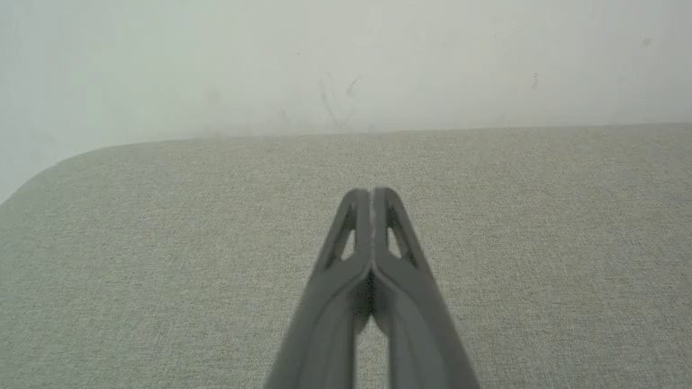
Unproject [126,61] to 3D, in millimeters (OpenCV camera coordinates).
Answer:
(-272, -164, 549)

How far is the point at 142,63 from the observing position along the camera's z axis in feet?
1.80

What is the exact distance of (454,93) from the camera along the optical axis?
0.54m

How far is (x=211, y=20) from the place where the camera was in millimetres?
504

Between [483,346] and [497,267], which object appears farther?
[497,267]

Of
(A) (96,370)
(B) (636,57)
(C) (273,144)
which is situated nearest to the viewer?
(A) (96,370)

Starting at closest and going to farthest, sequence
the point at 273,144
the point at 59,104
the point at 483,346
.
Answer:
the point at 483,346 < the point at 273,144 < the point at 59,104

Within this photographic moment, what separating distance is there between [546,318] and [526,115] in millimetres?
376

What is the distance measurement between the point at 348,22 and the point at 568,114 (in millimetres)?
307

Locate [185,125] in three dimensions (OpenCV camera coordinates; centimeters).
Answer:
(-21.6, -9.3, 60.4)

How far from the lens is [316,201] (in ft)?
1.12

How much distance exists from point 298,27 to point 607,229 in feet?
1.26

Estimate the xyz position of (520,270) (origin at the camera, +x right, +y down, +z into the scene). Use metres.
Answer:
(0.104, 0.046, 0.264)

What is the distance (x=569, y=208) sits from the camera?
304 millimetres

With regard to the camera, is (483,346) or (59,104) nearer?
(483,346)

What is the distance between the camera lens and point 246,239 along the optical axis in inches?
12.49

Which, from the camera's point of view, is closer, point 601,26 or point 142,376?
point 142,376

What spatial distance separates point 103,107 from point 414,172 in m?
0.46

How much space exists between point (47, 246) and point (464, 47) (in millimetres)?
444

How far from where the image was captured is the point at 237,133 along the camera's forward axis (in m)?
0.61

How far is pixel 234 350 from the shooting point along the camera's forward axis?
249 mm

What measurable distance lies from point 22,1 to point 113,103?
0.15 m

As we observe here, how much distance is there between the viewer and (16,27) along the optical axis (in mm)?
531
